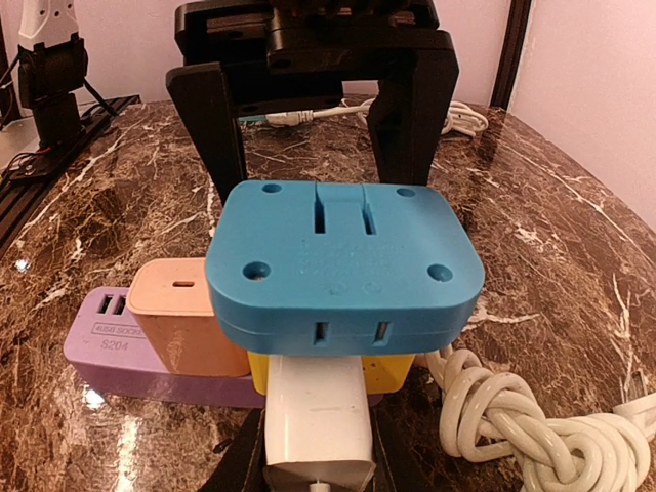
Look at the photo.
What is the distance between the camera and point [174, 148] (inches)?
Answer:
14.5 in
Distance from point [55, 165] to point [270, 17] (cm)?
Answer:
34.8 cm
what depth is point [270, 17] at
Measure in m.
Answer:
0.108 m
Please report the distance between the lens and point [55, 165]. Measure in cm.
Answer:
31.5 cm
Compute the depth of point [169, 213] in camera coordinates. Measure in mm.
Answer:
270 mm
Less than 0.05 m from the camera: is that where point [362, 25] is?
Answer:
no
